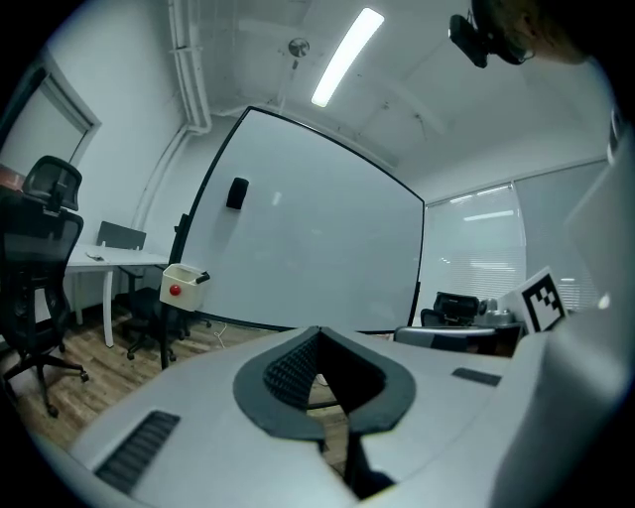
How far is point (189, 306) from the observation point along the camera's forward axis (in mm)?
337

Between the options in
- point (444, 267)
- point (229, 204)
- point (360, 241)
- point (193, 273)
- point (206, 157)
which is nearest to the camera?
point (193, 273)

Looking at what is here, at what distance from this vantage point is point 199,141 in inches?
65.30

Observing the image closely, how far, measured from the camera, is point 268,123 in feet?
1.715

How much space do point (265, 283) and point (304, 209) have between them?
31.4 cm

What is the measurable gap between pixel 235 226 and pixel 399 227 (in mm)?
810

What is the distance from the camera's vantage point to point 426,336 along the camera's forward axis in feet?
0.382

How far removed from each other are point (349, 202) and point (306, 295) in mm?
447

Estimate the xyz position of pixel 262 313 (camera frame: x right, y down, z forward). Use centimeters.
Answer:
(-19.5, 21.5, 50.7)

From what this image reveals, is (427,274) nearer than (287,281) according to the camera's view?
No

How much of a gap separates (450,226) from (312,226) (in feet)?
6.575

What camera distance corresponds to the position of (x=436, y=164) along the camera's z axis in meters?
1.760

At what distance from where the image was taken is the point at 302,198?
57.2 cm

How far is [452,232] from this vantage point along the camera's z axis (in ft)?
4.928

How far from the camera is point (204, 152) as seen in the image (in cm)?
169.8

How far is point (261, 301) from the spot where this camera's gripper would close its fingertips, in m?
0.461

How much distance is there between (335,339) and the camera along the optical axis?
90 millimetres

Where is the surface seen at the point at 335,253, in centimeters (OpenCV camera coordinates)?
(8.1, -0.1, 62.2)

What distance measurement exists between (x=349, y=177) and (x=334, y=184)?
0.330 ft

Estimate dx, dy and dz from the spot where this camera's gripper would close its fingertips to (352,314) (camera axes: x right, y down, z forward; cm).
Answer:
(15.9, 22.4, 54.1)

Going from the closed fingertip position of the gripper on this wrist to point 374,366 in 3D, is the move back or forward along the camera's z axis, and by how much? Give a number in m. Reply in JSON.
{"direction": "back", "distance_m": 0.056}

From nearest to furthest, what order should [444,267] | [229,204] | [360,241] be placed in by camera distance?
[229,204]
[360,241]
[444,267]

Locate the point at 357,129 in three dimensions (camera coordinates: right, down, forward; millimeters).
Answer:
(730, -2202, 2155)

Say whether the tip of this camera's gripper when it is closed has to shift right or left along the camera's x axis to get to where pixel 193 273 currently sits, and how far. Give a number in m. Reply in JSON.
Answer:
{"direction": "left", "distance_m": 0.382}

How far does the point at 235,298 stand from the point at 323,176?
1.972 feet

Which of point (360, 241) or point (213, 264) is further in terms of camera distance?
point (360, 241)

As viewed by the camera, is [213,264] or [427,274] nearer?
[213,264]
